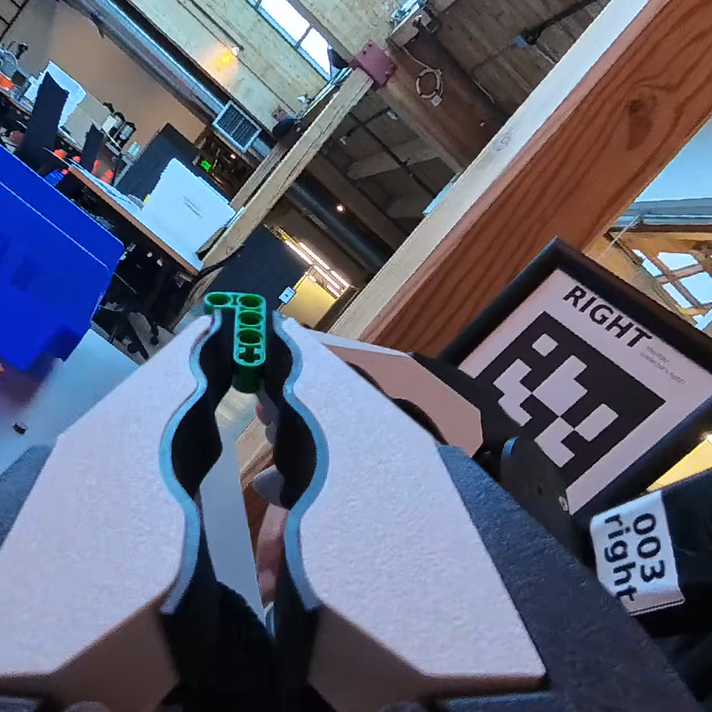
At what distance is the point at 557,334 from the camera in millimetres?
703

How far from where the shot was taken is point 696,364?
2.124 feet

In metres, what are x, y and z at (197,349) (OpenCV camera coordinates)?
(-0.032, -0.001, 0.116)

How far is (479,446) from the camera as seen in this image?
0.21 metres

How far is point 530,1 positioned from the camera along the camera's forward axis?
172.34 inches

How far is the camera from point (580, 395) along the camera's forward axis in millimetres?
677

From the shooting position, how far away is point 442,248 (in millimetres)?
890

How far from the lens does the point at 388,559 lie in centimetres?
7.8

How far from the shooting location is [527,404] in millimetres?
692

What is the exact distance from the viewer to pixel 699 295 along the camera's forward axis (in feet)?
12.54

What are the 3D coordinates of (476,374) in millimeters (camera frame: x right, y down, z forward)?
(130, 25, 723)
